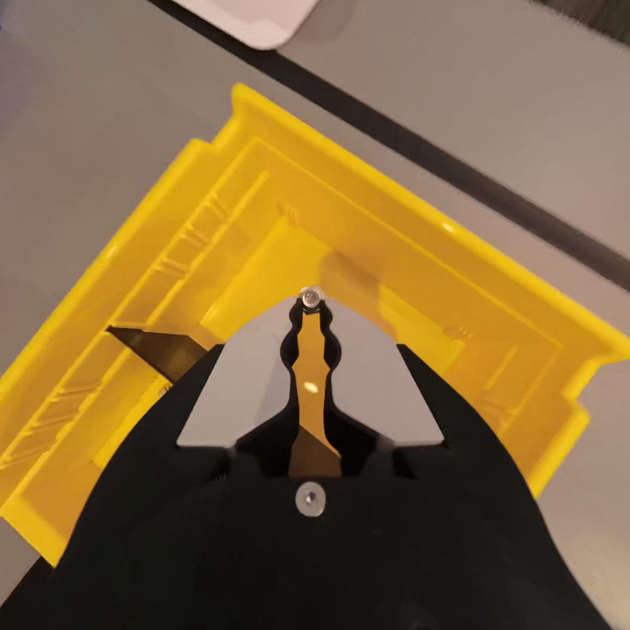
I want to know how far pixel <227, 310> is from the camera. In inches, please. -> 8.8 inches.
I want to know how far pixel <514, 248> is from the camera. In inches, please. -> 8.4 inches.
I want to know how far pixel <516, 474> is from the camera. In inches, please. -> 2.3 inches.
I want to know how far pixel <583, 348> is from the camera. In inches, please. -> 4.7 inches.
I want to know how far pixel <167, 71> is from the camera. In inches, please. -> 9.7 inches.
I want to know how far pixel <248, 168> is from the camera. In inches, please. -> 6.4 inches.
